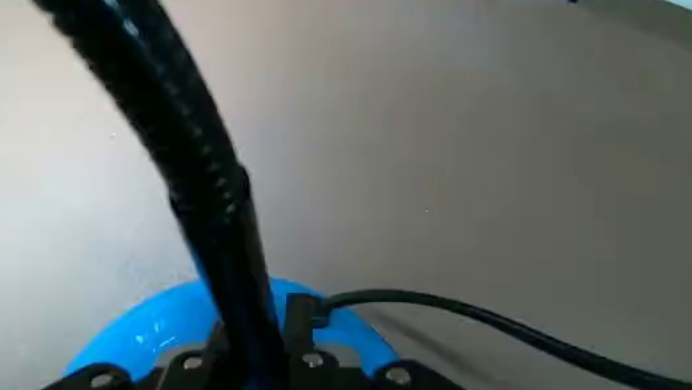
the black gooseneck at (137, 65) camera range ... 54 mm
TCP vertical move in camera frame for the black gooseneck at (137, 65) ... Up
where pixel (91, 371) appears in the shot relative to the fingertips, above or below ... Below
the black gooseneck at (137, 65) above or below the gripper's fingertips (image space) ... Above
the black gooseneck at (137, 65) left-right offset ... Left: 8 mm
